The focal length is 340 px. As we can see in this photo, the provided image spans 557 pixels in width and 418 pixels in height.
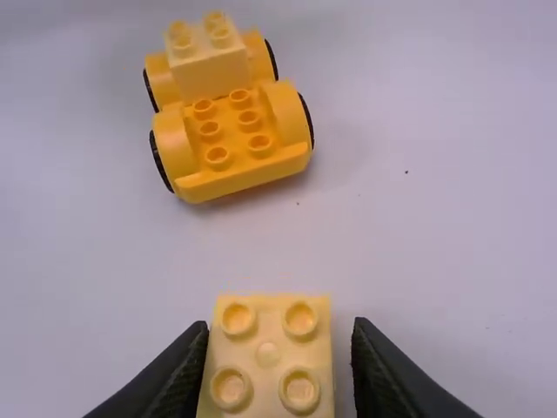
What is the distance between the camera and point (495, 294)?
0.350 ft

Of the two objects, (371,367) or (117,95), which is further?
(117,95)

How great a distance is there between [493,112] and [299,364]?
146mm

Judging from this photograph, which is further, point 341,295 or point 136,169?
point 136,169

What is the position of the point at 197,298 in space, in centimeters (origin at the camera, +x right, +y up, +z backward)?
(-2.8, -2.9, -11.6)

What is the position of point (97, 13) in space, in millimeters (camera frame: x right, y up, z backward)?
(-147, 160, -271)

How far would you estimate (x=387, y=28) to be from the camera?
211 mm

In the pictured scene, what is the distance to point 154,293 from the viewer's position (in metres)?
0.12

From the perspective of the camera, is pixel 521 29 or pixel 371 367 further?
pixel 521 29

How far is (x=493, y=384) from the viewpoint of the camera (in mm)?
92

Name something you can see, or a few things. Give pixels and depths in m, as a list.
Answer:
- pale block (268, 353): 0.083 m

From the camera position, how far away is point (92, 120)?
0.604ft

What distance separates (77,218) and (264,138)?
87 millimetres

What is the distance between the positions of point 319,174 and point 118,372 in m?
0.10

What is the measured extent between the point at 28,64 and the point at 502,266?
0.30 m

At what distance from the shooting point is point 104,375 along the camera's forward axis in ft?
0.34

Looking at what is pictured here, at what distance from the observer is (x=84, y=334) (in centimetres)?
11.2

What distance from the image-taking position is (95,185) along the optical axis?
15.4 cm
